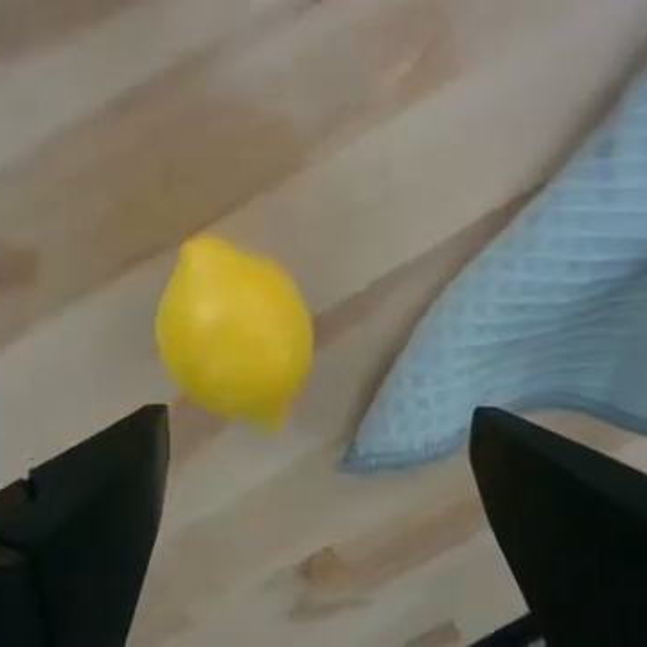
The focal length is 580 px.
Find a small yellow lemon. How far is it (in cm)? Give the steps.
Pixel: (232, 333)
Opposite edges: (210, 413), (262, 256)
Size in the image = sqrt((262 - 210)^2 + (413 - 256)^2) = 165 px
Actual size ≈ 4.6 cm
Distance from the camera = focal length * actual size / size in the image = 580 * 4.6 / 165 = 16.2 cm
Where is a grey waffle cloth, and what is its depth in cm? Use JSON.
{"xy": [624, 270], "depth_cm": 19.5}
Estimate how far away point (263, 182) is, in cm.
17.6
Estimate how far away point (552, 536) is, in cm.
8.1
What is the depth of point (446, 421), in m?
0.201
